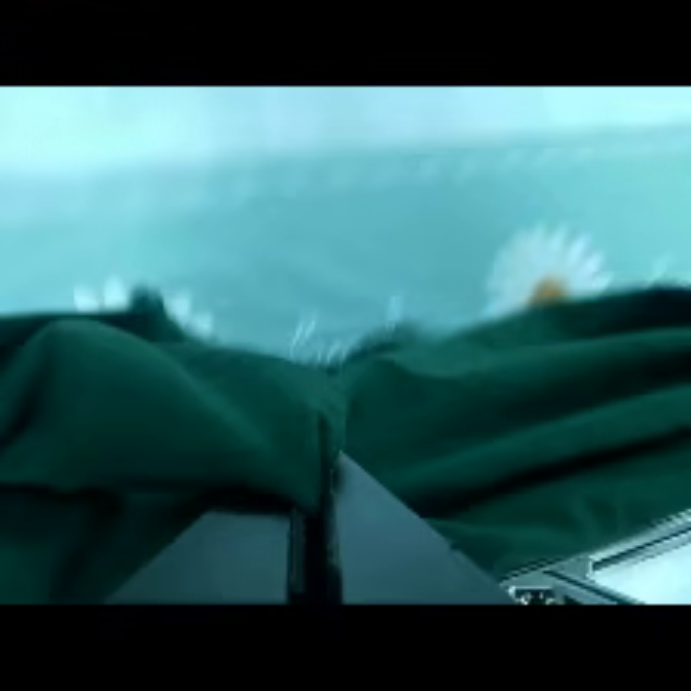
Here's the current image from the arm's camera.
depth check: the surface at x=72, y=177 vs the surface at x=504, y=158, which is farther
the surface at x=504, y=158
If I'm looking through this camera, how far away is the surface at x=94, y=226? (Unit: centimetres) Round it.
43 centimetres
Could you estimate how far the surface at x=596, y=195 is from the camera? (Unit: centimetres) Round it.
57 centimetres
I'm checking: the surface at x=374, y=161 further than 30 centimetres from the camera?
yes
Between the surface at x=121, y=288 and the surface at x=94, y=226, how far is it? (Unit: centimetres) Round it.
4 centimetres
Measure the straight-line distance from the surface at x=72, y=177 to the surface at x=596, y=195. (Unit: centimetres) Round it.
38 centimetres
